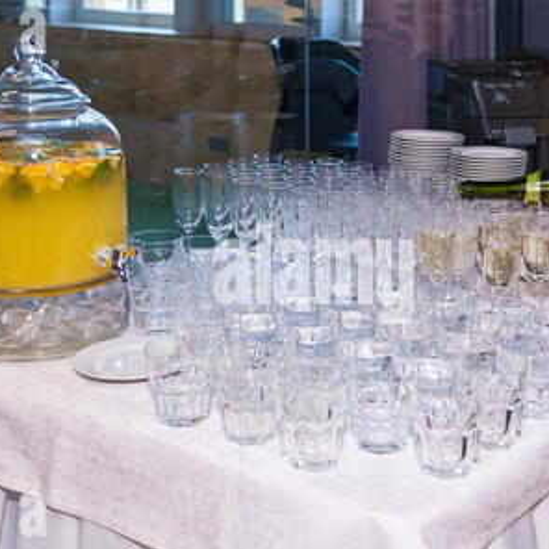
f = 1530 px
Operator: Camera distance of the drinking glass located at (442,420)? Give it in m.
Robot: 1.69
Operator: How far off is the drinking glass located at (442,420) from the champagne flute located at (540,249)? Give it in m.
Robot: 0.54
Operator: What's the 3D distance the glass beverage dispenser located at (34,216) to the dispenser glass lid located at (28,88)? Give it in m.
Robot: 0.20
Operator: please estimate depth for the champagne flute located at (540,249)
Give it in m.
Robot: 2.16
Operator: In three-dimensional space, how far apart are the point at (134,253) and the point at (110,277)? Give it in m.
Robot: 0.05
